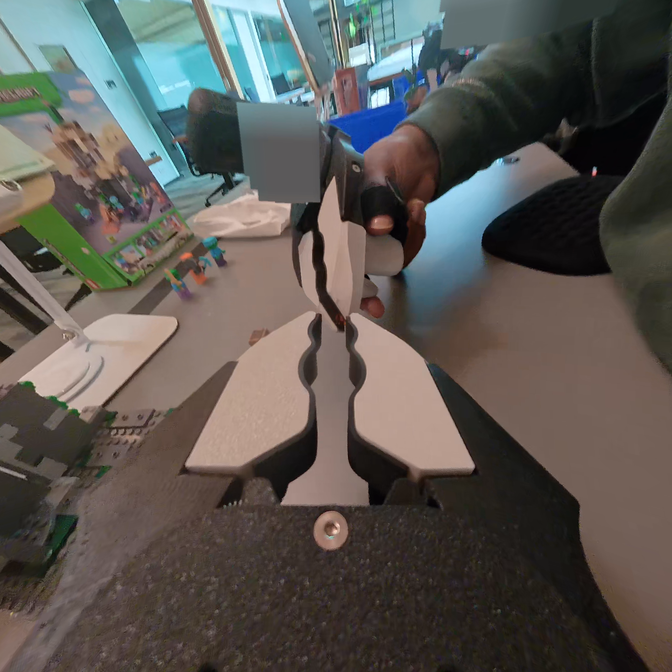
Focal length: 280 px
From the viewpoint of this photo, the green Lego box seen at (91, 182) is 419 millimeters away.
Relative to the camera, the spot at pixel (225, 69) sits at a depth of 4188 millimeters.
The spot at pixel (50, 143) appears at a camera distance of 379 millimeters.
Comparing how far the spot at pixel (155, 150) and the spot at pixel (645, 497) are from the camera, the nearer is the spot at pixel (645, 497).
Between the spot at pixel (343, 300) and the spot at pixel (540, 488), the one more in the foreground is the spot at pixel (540, 488).
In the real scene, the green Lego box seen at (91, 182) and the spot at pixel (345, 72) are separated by 800 millimeters, point to point.
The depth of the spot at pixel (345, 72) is 839 millimeters.
